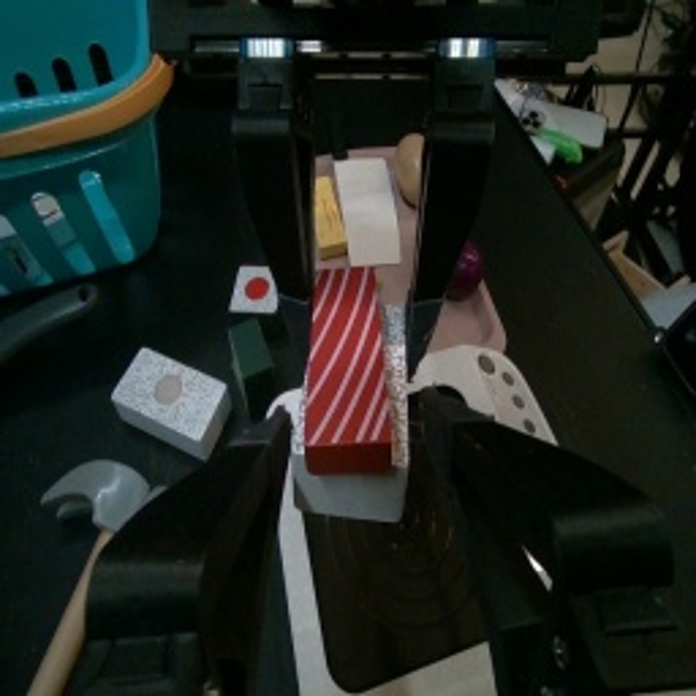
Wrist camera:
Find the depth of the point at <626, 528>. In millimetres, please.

About 73mm.

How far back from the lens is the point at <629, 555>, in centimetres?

About 7.2cm.

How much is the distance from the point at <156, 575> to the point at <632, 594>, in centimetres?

About 8.0cm.

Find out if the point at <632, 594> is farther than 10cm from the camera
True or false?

False.

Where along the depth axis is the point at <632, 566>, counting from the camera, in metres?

About 0.072m.

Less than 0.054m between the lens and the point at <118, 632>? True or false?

False.

